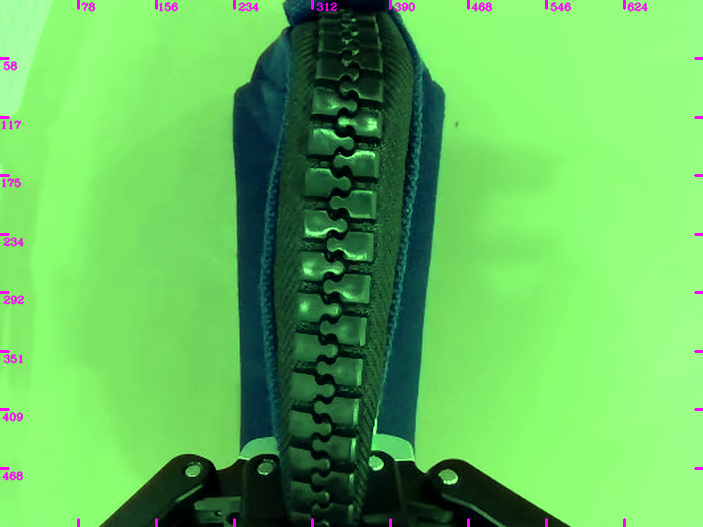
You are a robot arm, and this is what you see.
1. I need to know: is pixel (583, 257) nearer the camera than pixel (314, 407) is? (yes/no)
no
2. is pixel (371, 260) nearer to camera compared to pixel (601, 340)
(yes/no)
yes
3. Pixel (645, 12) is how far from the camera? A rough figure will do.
~173 mm
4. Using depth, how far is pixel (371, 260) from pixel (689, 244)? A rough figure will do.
~194 mm
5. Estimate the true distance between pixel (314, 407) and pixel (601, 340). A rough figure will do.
~165 mm
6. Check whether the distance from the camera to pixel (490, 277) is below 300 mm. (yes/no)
yes
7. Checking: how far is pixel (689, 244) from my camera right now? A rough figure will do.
~189 mm
